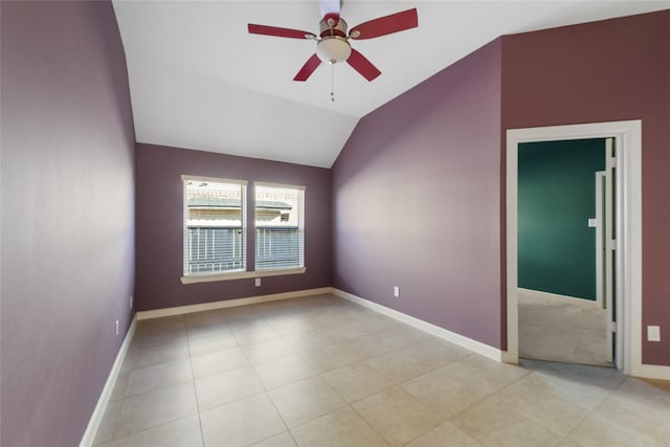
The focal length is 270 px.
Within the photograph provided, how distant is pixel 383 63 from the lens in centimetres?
288

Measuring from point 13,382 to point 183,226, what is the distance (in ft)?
11.5

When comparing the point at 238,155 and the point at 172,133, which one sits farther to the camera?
the point at 238,155

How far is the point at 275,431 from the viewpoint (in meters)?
1.68

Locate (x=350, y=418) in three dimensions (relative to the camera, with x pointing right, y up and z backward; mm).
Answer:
(103, -1320, -1797)

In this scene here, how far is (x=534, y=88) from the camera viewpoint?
96.5 inches

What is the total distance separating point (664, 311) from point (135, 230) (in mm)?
5699

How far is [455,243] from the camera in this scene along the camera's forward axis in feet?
9.55

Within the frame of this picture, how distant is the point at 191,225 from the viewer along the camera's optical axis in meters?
4.12

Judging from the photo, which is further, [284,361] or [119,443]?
[284,361]

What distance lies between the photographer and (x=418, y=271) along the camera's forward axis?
3373 millimetres

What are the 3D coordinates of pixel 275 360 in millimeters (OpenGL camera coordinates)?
(-575, -1333, -2576)

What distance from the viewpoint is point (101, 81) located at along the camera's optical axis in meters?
1.82

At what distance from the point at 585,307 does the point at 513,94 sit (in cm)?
364

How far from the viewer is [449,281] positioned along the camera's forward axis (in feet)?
9.77

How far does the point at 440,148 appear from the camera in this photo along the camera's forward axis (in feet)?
10.1

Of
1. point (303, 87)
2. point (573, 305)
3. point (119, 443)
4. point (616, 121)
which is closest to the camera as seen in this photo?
point (119, 443)

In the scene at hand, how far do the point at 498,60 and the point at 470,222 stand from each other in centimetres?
156

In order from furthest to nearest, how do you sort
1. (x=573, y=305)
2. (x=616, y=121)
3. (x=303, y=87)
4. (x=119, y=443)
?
(x=573, y=305), (x=303, y=87), (x=616, y=121), (x=119, y=443)

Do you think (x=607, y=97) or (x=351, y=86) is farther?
(x=351, y=86)

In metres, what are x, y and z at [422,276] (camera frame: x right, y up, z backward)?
(1.09, -0.67, -3.31)

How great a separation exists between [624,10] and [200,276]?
5.47 meters

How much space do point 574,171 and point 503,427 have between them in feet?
14.7
